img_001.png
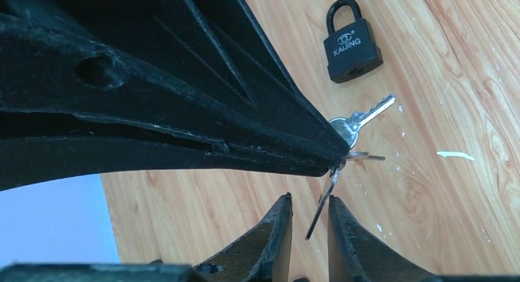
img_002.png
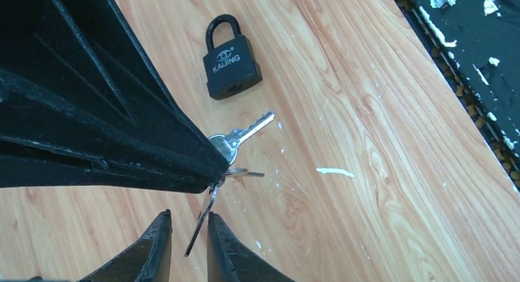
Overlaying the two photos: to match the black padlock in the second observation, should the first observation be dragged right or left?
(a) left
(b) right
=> a
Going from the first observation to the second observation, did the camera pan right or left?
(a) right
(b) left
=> a
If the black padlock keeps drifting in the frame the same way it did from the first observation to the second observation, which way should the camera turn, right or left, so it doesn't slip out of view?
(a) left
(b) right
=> a
